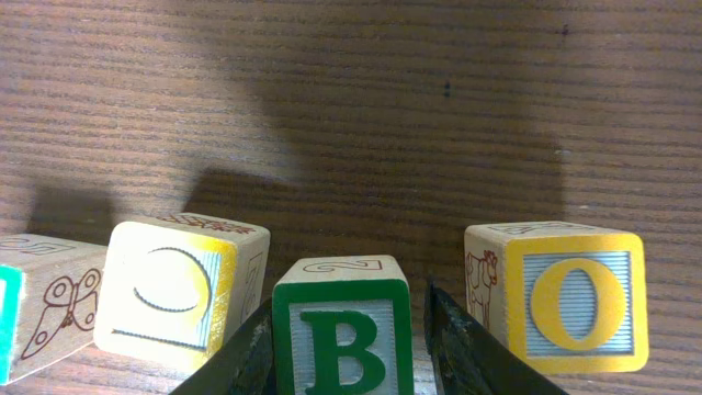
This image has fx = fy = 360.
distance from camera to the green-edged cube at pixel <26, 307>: 8.2 cm
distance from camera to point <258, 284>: 10.2 cm
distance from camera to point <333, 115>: 10.8 cm
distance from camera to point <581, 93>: 10.5 cm
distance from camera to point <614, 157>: 10.4 cm
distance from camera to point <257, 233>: 9.9 cm
